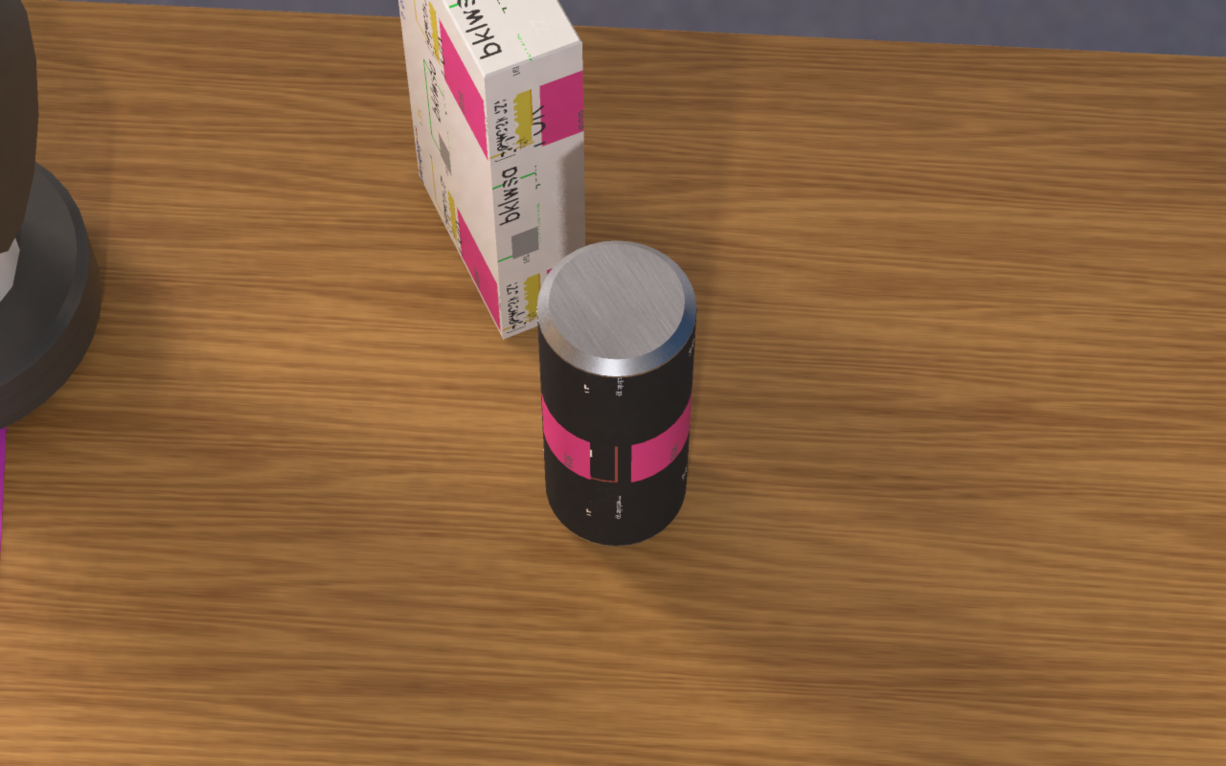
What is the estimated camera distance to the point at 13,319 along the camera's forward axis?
923mm

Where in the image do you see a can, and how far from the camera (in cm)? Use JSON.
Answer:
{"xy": [616, 390], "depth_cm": 81.0}

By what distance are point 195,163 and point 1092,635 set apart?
405 millimetres

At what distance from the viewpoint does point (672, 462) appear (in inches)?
34.38

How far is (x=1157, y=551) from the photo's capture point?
915 millimetres

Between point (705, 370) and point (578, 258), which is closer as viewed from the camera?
point (578, 258)

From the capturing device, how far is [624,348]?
31.60 inches

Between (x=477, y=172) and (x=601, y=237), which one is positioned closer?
(x=477, y=172)

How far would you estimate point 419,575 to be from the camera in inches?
35.80

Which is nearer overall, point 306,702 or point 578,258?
point 578,258

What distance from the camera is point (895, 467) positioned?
0.93m

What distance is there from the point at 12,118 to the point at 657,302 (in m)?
0.24

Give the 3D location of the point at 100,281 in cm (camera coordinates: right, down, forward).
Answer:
(-20.2, -4.0, 96.5)

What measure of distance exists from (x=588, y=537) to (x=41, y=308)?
0.22 m

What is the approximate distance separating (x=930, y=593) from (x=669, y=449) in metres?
0.12

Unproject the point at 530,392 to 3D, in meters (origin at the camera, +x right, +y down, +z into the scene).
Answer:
(-0.032, 0.004, 0.949)

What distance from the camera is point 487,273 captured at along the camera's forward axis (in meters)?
0.94

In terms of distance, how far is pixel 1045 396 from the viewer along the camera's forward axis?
3.110 ft
